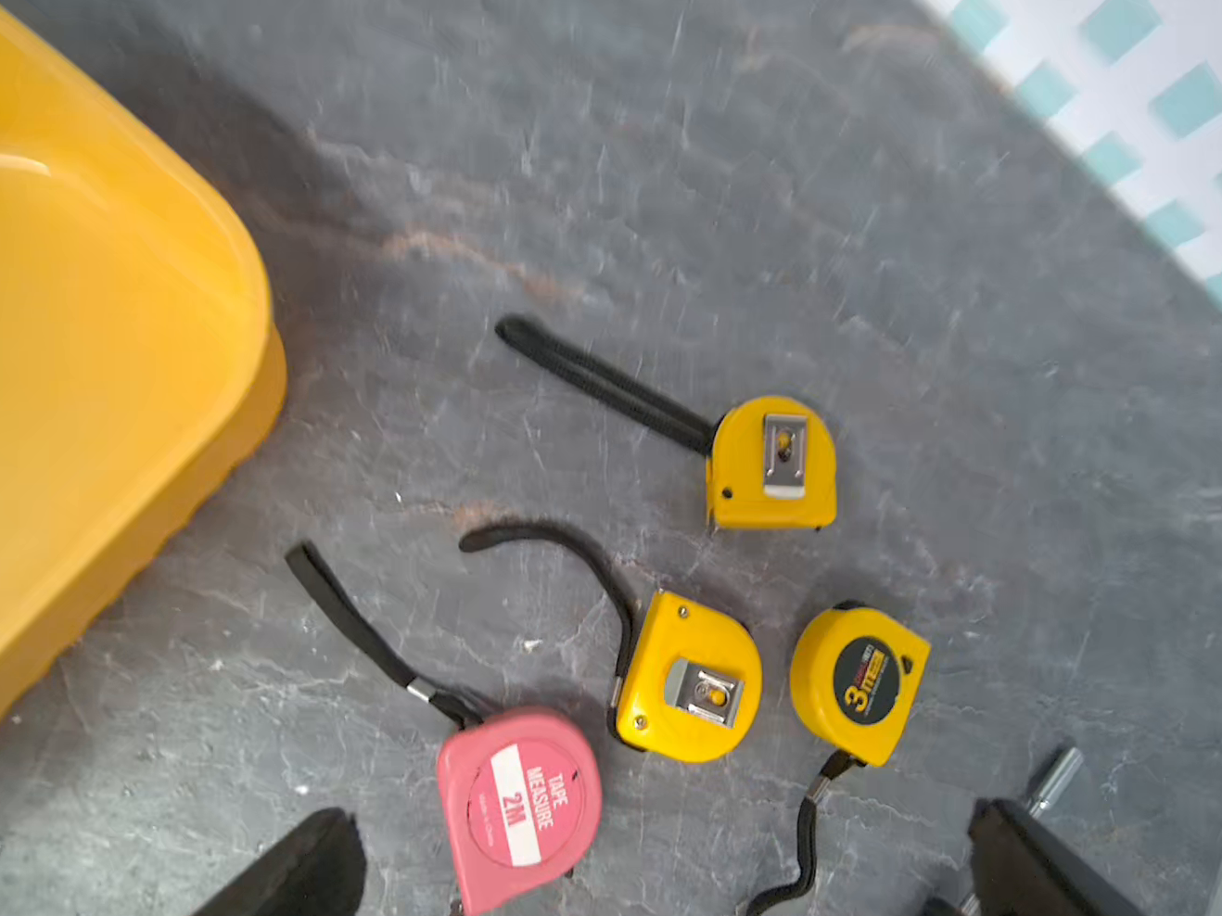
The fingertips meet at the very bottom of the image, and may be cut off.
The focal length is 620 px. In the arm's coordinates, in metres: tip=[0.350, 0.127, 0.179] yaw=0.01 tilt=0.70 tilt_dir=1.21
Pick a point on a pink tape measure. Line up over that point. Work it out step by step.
Pink tape measure: pixel (520, 790)
Spot straight below the gripper: (548, 720)
Offset right in the picture ≈ -0.009 m
Offset up in the picture ≈ -0.024 m
Picture right, in the arm's axes = (cos(yaw), sin(yaw)) = (cos(0.01), sin(0.01)) = (1.000, 0.010)
Picture up, in the arm's axes = (-sin(yaw), cos(yaw)) = (-0.010, 1.000)
Move = offset right · picture right + offset up · picture up = -0.009 · (1.000, 0.010) + (-0.024) · (-0.010, 1.000) = (-0.009, -0.024) m
Target = tip + move = (0.350, 0.127) + (-0.009, -0.024) = (0.341, 0.103) m
Distance to move = √((-0.009)² + (-0.024)²) = 0.026 m
Already lined up (within 0.02 m)? 0.026 ≥ 0.02, so no
